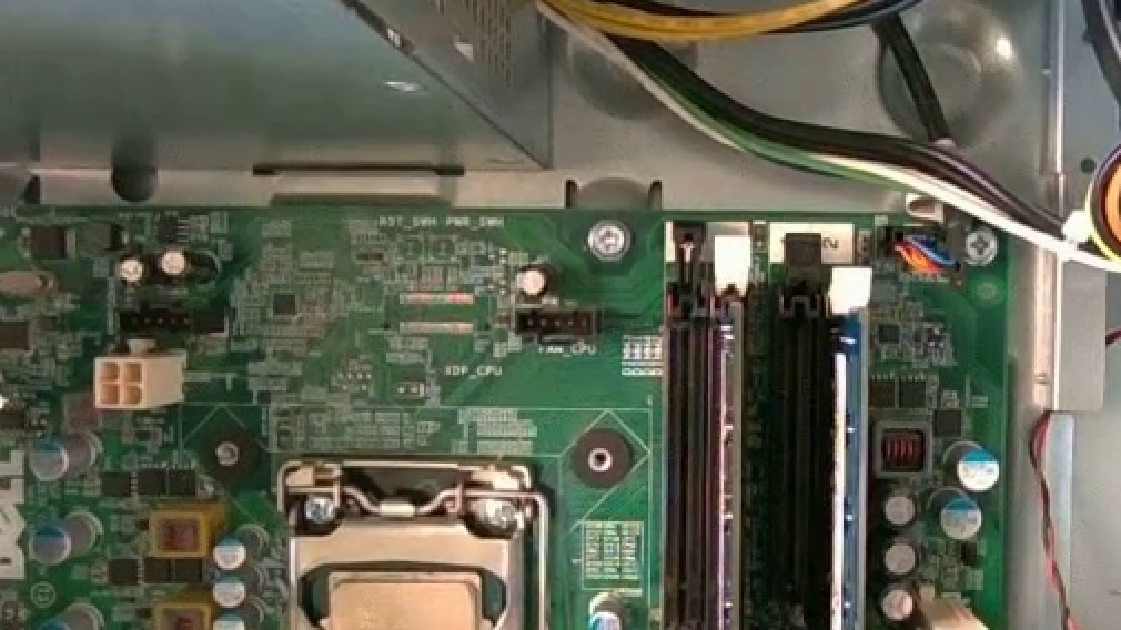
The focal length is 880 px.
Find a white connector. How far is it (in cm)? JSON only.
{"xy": [143, 380], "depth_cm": 16.5}
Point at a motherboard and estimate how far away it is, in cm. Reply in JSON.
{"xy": [347, 486], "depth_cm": 17.4}
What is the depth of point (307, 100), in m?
0.116
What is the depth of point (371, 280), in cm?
17.6
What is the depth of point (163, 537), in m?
0.171
